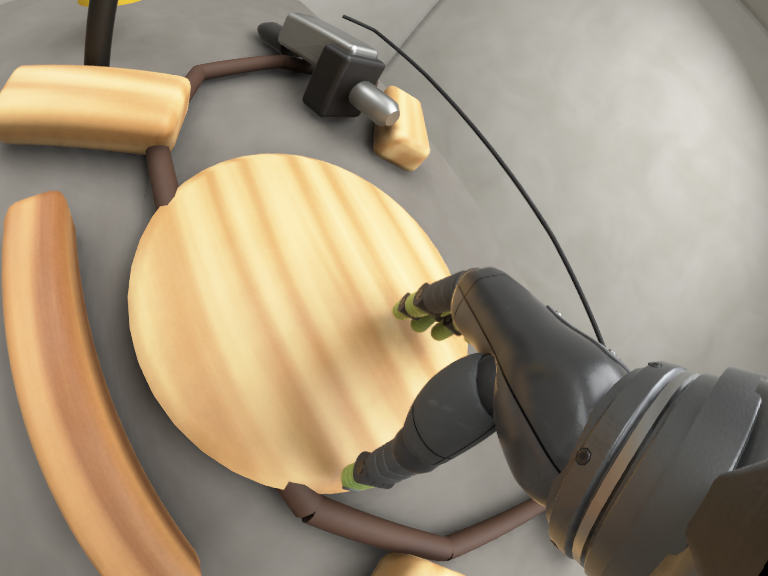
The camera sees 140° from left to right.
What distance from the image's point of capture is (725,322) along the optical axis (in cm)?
110.3

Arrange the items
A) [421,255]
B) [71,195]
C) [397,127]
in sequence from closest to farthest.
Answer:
[71,195], [421,255], [397,127]

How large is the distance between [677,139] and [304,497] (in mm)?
2212

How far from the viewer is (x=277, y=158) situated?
0.25 meters

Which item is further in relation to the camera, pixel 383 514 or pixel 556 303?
pixel 556 303

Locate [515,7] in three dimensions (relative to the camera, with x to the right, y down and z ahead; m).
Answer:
(0.917, -1.957, 1.423)

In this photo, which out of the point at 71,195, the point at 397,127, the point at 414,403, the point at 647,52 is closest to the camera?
the point at 414,403

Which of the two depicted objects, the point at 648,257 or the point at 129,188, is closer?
the point at 129,188

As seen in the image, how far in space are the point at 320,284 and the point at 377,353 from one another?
0.06 metres

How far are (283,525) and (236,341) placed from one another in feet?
0.40

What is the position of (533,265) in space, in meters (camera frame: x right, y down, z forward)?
(1.052, -0.158, 2.031)

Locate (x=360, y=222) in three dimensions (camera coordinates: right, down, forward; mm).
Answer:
(-20, -57, 266)

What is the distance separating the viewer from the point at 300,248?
21.9cm

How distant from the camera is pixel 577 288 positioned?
0.58 metres

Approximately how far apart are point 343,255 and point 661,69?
2214 mm

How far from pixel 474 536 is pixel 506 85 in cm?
234.7

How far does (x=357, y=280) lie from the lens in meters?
0.24

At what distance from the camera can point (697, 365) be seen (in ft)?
4.21

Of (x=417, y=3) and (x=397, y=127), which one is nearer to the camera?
(x=397, y=127)

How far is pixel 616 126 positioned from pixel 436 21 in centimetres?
160.1

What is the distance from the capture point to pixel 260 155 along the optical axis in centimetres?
24.0

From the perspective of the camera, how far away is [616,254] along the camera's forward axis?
159.3cm

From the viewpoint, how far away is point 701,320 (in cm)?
123.6
